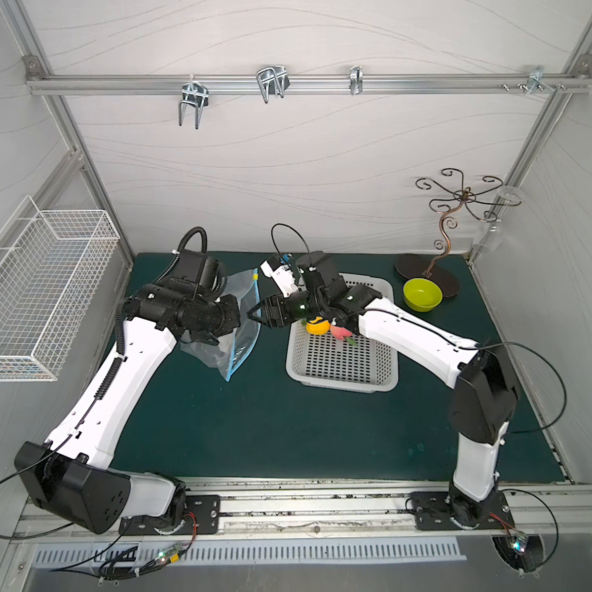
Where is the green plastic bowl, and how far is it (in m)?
(422, 295), 1.118 m
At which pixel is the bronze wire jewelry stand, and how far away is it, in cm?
(409, 267), 118.3 cm
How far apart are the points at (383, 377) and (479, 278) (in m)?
0.605
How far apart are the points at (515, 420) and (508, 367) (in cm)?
10.7
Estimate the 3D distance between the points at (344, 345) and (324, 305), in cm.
39.8
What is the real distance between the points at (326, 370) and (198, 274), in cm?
52.4
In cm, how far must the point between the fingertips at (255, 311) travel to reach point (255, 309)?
4.7
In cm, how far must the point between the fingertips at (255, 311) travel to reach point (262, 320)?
5.8
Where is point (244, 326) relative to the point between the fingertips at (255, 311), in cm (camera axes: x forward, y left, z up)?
4.9, 3.0, -3.8
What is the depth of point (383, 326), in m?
0.576
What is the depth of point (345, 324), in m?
0.621
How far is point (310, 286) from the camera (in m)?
0.670
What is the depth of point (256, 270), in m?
0.795
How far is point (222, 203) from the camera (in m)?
1.094
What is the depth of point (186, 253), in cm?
57.5
